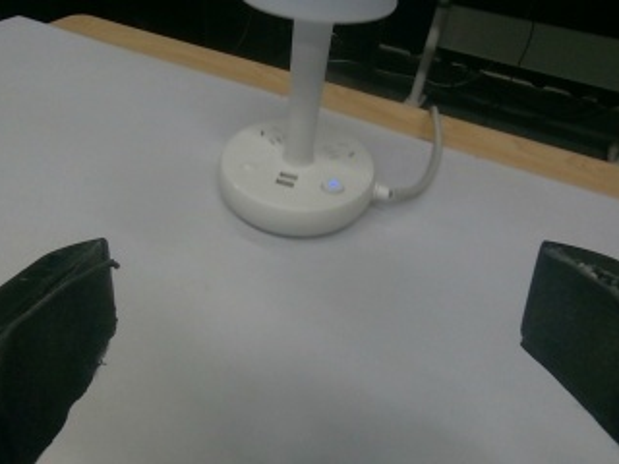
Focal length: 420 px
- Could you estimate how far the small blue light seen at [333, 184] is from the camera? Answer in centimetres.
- 29.5 centimetres
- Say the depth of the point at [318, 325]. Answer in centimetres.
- 25.0 centimetres
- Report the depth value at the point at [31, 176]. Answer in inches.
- 12.3 inches
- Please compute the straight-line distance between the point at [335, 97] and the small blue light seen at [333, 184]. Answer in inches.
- 9.4 inches
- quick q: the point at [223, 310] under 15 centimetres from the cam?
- no
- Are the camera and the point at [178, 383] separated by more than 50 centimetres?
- no
